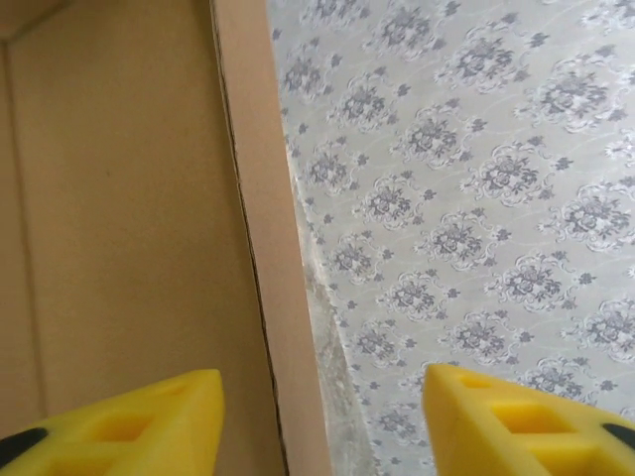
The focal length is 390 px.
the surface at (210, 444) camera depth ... 9 cm
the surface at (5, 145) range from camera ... 21 cm
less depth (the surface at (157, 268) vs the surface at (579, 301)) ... the surface at (157, 268)
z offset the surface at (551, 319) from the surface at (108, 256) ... 22 cm
